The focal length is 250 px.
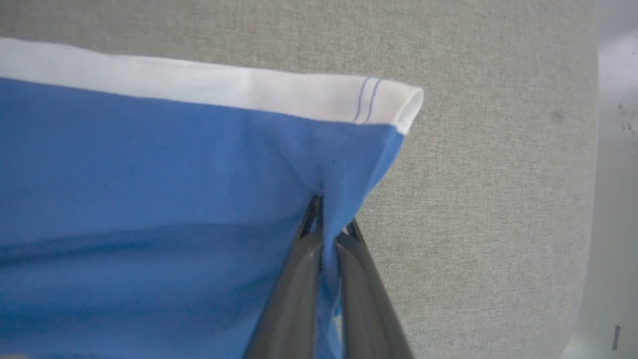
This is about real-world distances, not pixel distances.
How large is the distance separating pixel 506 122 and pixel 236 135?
159 mm

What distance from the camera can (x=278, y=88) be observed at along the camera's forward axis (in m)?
0.11

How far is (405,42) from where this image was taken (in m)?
0.14

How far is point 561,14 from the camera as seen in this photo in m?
0.17

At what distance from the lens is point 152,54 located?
11.0 cm

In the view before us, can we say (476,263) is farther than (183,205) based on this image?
Yes

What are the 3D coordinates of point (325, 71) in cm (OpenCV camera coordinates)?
(0.3, -5.4, 12.5)

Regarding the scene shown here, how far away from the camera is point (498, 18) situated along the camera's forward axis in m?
0.15

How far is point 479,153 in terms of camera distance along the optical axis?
0.15m

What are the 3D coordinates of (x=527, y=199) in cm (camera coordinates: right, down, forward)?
(13.5, 1.4, 15.6)

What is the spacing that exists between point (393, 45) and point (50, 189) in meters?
0.17

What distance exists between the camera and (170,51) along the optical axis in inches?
4.37

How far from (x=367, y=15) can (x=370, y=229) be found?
11.4 cm

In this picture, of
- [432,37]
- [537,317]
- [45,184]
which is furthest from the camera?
[537,317]

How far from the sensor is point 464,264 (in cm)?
14.7

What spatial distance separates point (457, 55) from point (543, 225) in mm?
126

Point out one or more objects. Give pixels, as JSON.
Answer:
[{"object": "leg hem", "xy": [408, 105]}]

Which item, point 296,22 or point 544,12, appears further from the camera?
point 544,12
